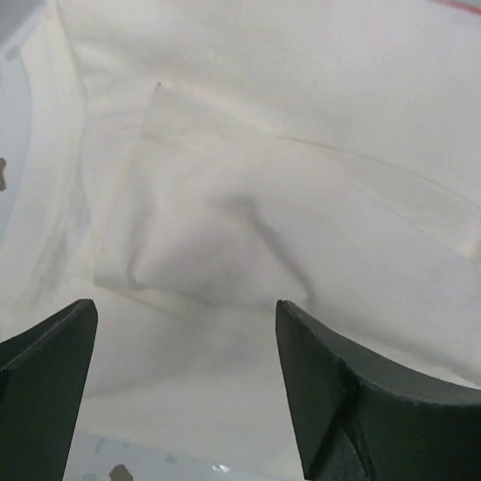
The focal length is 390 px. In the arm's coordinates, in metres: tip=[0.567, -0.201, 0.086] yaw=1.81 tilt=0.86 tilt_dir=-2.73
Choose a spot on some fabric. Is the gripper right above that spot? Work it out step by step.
Fabric: pixel (312, 152)
Where the gripper would land: (212, 288)
Error right in the picture ~ 0.053 m
Error up in the picture ~ 0.073 m
Picture right, in the arm's axes = (cos(yaw), sin(yaw)) = (cos(1.81), sin(1.81)) = (-0.237, 0.972)
Picture up, in the arm's axes = (-sin(yaw), cos(yaw)) = (-0.972, -0.237)
Move = error right * picture right + error up * picture up = 0.053 * (-0.237, 0.972) + 0.073 * (-0.972, -0.237) = (-0.084, 0.034) m
Goal = tip + move = (0.567, -0.201) + (-0.084, 0.034) = (0.483, -0.167) m
Length of the move = sqrt((-0.084)**2 + 0.034**2) = 0.091 m
Lined up (within 0.02 m)? 0.091 >= 0.02, so no
